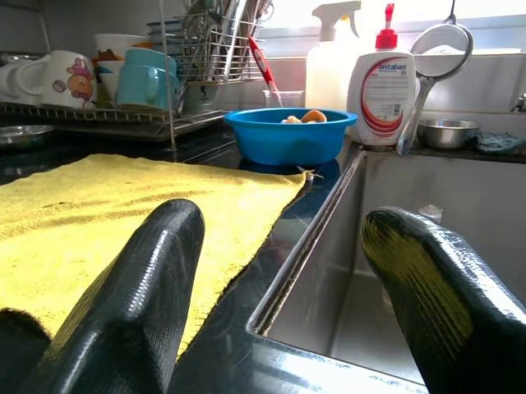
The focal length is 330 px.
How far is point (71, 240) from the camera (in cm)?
21.5
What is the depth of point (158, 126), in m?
0.460
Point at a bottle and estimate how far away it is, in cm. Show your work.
Location: (382, 85)
Edge pixels: (353, 72), (415, 78)
Size in the image = sqrt((415 - 353)^2 + (78 - 72)^2) = 62 px
Physical size ≈ 8.6 cm
Distance = focal length * physical size / size in the image = 330 * 8.6 / 62 = 45.8 cm
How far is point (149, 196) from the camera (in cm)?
28.6
